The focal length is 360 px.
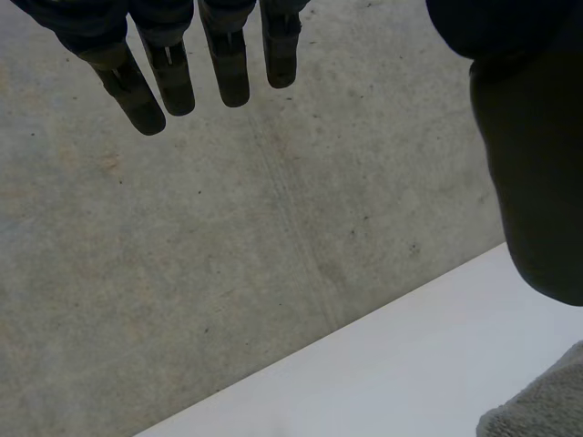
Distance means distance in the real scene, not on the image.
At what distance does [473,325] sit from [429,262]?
26.0cm

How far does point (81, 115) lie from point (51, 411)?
44.8 cm

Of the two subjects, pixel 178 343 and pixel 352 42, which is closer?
pixel 178 343

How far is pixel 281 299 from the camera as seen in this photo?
0.62 meters

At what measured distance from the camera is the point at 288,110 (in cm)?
65.2

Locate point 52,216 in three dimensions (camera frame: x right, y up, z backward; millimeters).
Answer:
(-362, 8, -535)

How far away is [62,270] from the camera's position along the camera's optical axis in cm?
53.4

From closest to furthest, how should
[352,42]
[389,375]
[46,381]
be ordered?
[389,375] < [46,381] < [352,42]

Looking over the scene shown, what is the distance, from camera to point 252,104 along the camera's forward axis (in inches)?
24.93

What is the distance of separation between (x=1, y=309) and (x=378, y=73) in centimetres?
75.4

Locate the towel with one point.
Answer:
[547,409]

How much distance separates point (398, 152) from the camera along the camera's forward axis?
2.332 ft

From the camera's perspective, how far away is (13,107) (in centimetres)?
53.1

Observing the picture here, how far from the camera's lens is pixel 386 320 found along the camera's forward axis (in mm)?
597

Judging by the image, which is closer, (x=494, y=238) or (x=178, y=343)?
(x=178, y=343)

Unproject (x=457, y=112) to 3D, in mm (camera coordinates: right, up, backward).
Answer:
(353, 234, -760)

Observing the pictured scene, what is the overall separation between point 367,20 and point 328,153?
0.956 ft

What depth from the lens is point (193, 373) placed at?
57.6 cm
